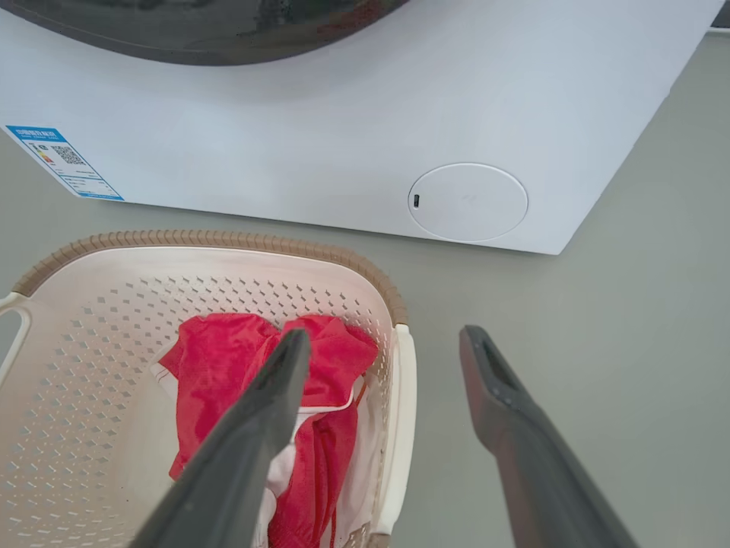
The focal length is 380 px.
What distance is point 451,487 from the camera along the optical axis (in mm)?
315

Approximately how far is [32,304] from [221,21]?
244 mm

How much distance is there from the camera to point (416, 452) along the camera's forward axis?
1.078ft

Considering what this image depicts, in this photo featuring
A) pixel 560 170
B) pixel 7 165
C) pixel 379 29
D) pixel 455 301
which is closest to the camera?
pixel 379 29

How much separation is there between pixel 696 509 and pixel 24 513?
0.516 m

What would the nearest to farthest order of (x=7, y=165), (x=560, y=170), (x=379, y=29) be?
(x=379, y=29) → (x=560, y=170) → (x=7, y=165)

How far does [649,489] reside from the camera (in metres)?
0.294

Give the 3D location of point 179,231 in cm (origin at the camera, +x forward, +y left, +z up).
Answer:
(29.3, 14.3, 3.2)

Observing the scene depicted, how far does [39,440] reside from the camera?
0.288 metres

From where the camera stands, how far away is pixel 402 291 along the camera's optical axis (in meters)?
0.392

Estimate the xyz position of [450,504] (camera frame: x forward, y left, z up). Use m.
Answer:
(0.309, -0.072, -0.194)

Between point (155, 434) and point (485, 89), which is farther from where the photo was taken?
point (155, 434)

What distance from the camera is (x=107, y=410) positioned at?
1.122 ft

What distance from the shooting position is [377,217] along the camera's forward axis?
0.399 m

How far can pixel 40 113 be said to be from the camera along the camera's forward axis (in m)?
0.357

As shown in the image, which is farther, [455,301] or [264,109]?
[455,301]

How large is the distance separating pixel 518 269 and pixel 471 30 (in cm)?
25.3

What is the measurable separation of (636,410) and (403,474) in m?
0.264

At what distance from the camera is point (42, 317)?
285mm

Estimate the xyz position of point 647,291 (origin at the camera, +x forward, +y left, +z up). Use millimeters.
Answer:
(366, -288, -19)

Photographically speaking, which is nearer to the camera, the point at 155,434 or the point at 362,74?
the point at 362,74

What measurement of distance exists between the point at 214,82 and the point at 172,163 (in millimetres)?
144

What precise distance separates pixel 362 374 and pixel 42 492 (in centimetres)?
26.1
